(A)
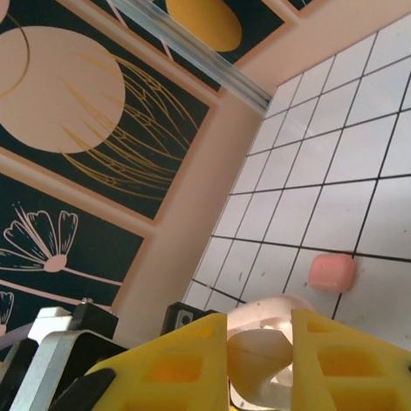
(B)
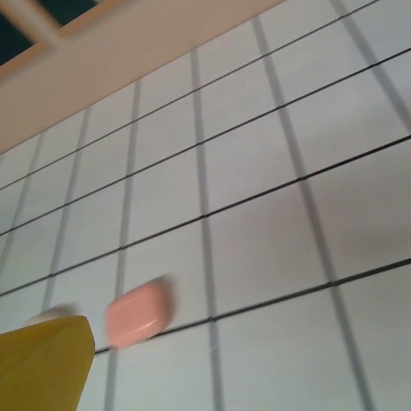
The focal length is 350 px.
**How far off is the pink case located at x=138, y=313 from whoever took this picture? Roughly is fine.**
11 in

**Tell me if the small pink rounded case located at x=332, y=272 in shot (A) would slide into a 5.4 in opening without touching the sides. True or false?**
true

